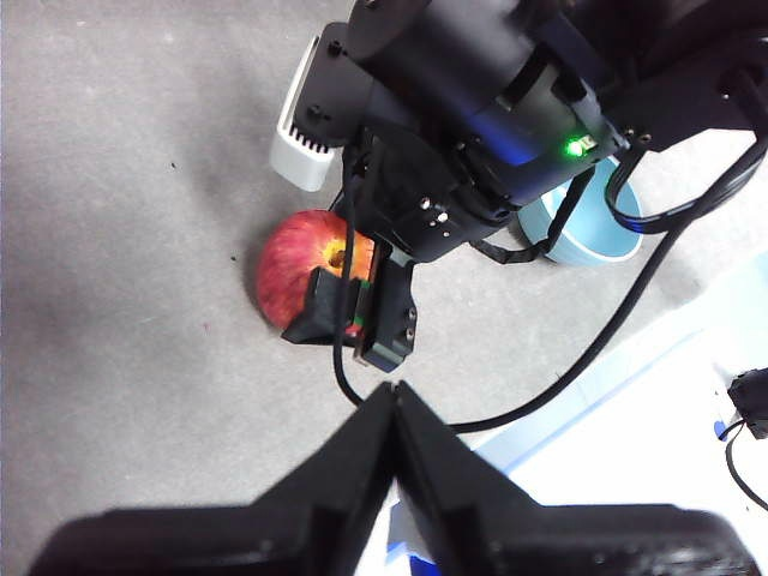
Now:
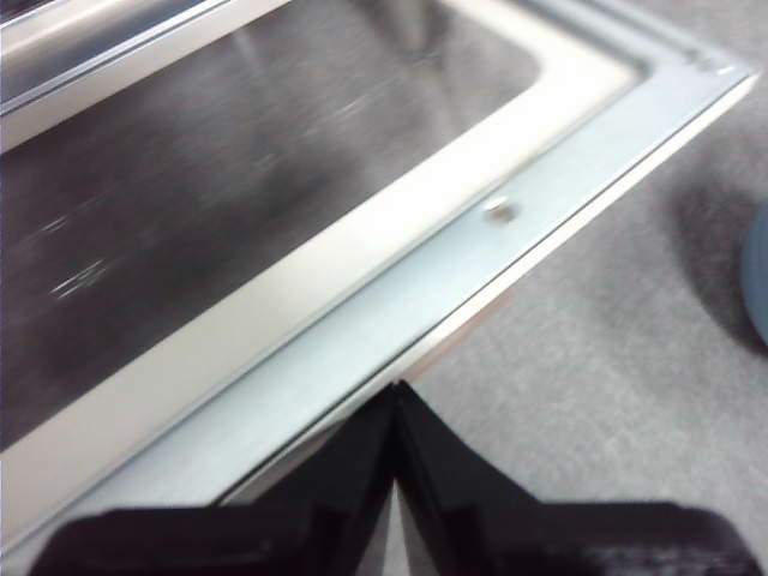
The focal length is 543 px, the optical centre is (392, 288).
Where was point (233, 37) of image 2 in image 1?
out of view
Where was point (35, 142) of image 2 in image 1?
out of view
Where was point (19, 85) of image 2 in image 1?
out of view
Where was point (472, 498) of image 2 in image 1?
on the gripper
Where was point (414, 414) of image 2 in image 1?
on the gripper
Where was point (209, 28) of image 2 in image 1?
out of view
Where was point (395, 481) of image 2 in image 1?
on the gripper
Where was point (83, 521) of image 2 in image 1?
on the gripper
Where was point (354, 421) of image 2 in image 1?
on the gripper
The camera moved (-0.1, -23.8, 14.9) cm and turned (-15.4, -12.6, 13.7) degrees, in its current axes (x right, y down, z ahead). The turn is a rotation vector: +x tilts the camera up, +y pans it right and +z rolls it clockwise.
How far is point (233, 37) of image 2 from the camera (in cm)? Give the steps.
Same point in image 1: out of view, so can't triangulate
Depth ~ 25.2 cm
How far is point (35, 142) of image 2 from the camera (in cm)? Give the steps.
Same point in image 1: out of view, so can't triangulate
Depth ~ 22.0 cm
